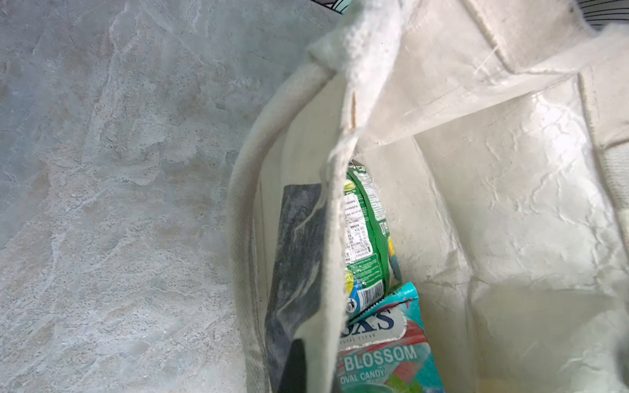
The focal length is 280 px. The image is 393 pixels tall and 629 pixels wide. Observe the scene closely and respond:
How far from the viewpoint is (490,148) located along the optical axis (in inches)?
8.88

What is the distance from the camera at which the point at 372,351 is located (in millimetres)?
247

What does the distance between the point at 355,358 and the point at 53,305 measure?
26.9 centimetres

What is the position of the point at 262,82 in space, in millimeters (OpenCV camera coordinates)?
(-74, -150, 389)

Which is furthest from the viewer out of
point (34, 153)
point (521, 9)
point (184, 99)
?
point (184, 99)

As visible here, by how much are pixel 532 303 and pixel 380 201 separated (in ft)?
0.51

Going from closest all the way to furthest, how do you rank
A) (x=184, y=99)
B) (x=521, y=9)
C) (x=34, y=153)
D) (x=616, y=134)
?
(x=521, y=9) < (x=616, y=134) < (x=34, y=153) < (x=184, y=99)

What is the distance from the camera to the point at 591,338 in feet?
0.69

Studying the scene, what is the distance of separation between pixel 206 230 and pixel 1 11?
30.3 cm

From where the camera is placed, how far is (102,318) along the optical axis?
0.25m

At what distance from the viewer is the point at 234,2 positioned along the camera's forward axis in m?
0.40

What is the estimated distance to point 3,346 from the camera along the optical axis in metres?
0.22

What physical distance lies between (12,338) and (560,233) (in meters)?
0.45

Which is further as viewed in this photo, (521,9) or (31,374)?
(31,374)

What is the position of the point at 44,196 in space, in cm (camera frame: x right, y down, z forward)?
(-25.6, -0.1, 25.6)

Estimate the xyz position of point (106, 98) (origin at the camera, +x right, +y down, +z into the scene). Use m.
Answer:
(-0.229, -0.101, 0.298)

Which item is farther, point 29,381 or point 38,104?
point 38,104

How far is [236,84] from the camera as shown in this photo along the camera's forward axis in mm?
370

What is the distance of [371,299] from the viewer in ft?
0.90

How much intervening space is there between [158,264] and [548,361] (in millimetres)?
347

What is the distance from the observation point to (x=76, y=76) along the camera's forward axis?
0.29 metres

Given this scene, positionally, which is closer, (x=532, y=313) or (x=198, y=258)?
(x=532, y=313)

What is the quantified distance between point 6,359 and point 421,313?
1.213ft
